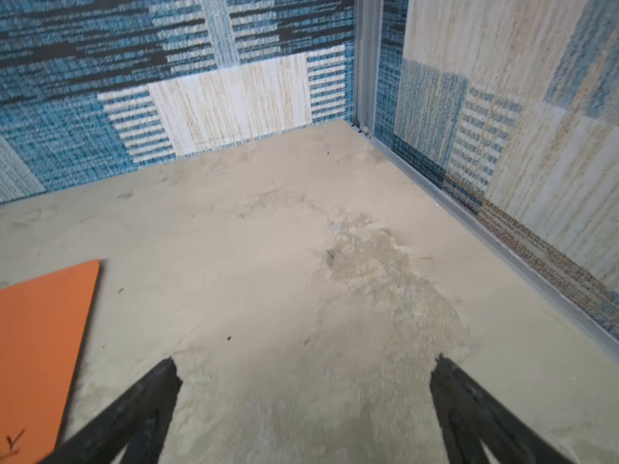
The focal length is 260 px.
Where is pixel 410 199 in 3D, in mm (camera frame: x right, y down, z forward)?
(119, -36, 310)

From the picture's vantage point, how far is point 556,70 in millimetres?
205

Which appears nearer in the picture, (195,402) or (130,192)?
(195,402)

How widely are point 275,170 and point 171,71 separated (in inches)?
8.49

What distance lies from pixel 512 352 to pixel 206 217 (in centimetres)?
31.8

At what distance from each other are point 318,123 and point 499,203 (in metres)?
0.338

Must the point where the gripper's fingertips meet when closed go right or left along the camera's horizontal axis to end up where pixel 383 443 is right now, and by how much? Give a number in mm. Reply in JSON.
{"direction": "right", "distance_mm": 47}

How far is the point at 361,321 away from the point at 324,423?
0.072 meters

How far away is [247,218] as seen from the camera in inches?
12.39

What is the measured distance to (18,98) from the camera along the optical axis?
1.149 ft

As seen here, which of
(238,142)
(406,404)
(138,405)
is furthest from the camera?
(238,142)

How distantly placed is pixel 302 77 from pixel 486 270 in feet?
1.316

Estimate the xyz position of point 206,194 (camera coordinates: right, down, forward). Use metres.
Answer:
(-0.144, -0.049, 0.358)

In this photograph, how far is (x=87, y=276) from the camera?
26.8cm

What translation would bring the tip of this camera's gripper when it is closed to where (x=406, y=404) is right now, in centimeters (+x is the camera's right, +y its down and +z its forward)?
(6.6, 5.6, 7.7)

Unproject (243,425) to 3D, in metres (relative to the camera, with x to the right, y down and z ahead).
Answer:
(-0.043, 0.118, 0.169)

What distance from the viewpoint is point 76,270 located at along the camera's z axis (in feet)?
0.905

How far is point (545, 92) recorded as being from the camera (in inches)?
8.50

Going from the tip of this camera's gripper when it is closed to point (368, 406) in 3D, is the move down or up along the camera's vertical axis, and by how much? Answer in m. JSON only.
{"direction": "down", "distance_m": 0.058}

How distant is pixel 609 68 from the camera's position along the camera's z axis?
0.179 metres

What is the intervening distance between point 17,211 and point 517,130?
0.633 m

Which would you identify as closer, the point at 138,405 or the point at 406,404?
the point at 138,405

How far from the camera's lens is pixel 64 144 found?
399mm

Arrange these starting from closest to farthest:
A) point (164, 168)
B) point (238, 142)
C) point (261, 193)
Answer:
1. point (261, 193)
2. point (164, 168)
3. point (238, 142)

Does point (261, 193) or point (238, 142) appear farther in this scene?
point (238, 142)

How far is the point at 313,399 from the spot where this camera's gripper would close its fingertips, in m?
0.100

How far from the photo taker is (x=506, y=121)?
0.253 metres
